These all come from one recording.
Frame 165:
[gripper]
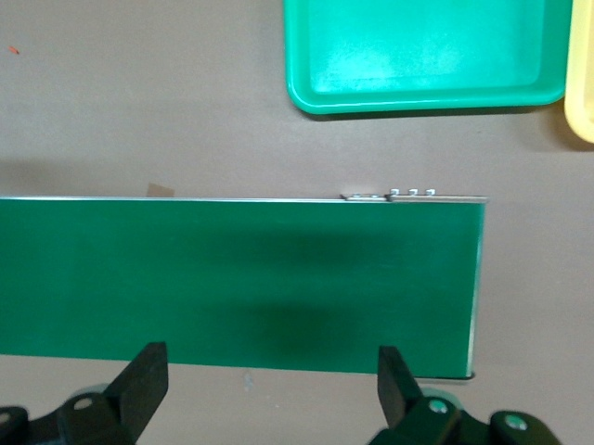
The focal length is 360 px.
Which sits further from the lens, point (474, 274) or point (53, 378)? point (53, 378)
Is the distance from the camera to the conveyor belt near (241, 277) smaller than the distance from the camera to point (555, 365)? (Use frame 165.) yes
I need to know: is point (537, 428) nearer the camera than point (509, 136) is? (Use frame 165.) yes
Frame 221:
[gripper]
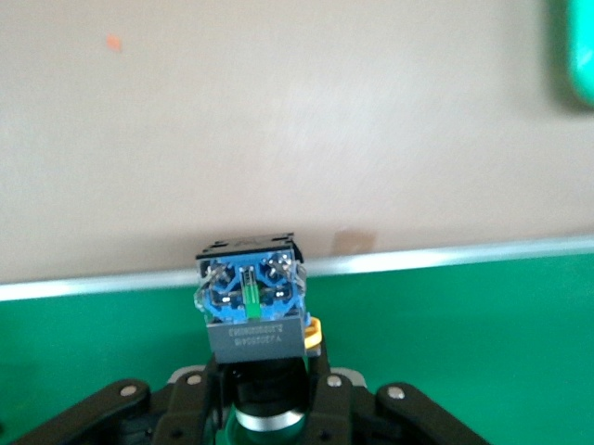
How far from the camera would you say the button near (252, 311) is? 12.2 cm
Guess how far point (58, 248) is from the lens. 25.7 cm
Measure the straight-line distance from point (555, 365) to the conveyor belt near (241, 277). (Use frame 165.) 33.2 cm
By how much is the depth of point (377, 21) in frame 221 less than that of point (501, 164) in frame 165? 10.3 cm
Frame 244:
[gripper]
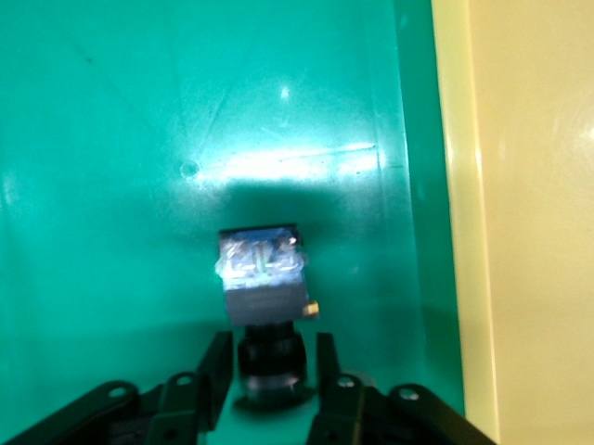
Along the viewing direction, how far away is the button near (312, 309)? 15.4 cm
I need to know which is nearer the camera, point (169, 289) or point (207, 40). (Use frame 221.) point (169, 289)
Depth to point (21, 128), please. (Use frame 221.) 24.8 cm
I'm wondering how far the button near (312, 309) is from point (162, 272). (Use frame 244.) 7.8 cm
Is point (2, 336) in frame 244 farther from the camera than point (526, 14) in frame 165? no
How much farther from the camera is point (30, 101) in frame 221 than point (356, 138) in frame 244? 7.4 cm
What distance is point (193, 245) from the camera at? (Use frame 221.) 25.7 cm
